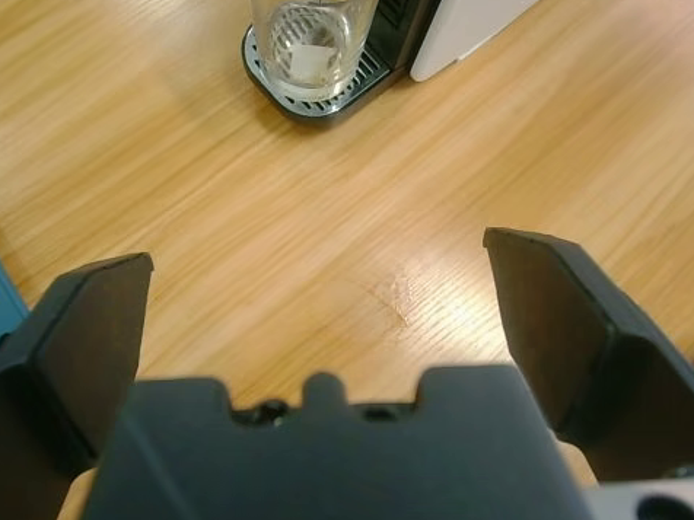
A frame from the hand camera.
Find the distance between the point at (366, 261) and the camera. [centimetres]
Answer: 29.1 centimetres, roughly.
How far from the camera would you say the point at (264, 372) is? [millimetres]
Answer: Roughly 262 millimetres.
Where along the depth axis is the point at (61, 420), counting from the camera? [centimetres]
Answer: 7.5 centimetres, roughly.
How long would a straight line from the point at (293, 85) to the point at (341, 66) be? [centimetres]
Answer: Close to 3.2 centimetres.
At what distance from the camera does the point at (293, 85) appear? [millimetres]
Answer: It's 271 millimetres away.
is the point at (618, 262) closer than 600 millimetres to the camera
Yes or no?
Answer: yes
